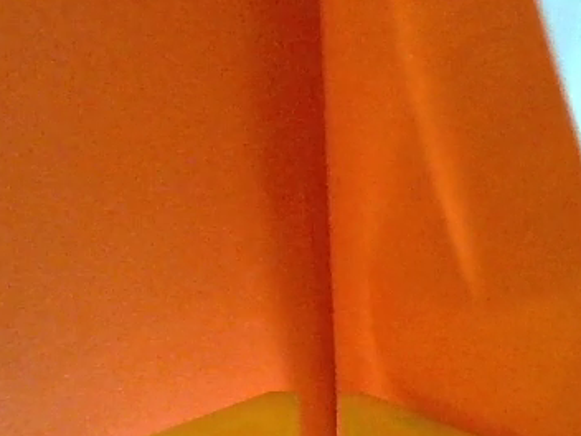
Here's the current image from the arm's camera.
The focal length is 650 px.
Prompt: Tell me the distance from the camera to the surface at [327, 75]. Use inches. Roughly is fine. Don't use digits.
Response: Three inches

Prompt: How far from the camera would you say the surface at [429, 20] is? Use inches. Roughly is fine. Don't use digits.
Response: Three inches

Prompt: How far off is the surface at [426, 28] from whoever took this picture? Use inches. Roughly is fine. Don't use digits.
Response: Three inches

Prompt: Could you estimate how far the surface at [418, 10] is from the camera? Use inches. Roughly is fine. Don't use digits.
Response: Three inches

